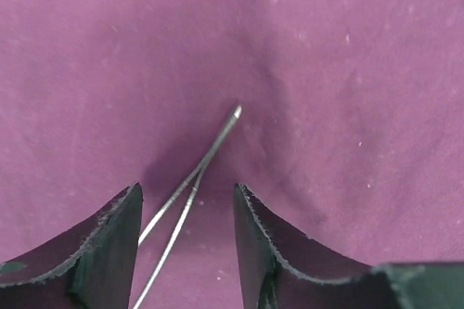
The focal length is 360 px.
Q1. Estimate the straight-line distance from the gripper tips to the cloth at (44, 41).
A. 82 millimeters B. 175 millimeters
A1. A.

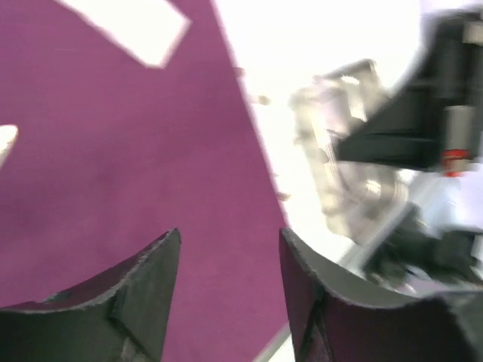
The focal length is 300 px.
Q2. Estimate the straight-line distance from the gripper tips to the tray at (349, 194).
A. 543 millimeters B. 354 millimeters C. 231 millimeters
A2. B.

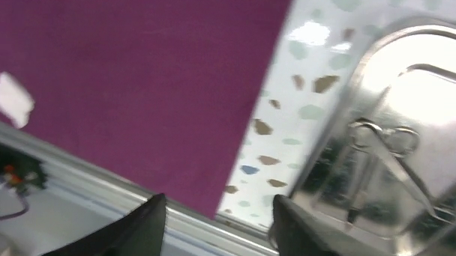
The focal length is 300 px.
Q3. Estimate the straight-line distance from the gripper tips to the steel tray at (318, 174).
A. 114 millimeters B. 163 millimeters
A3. B.

